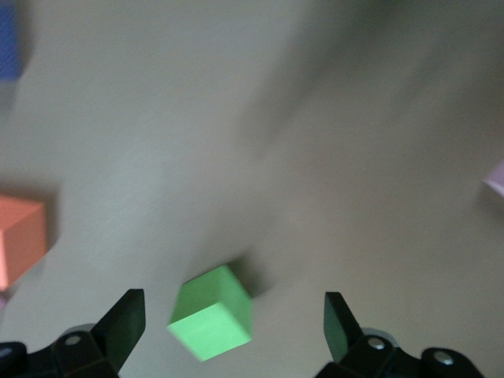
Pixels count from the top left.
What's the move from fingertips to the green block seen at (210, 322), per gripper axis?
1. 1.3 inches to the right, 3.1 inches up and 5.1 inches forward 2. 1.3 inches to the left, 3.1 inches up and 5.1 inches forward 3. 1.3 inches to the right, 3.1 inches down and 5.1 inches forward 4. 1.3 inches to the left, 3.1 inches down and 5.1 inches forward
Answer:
4
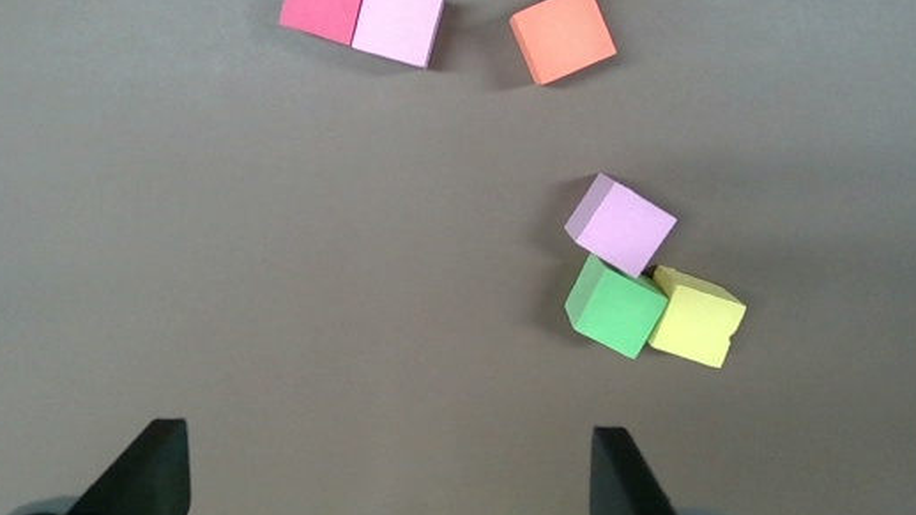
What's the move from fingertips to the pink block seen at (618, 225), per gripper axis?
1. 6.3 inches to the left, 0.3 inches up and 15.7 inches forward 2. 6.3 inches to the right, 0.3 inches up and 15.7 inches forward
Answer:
2
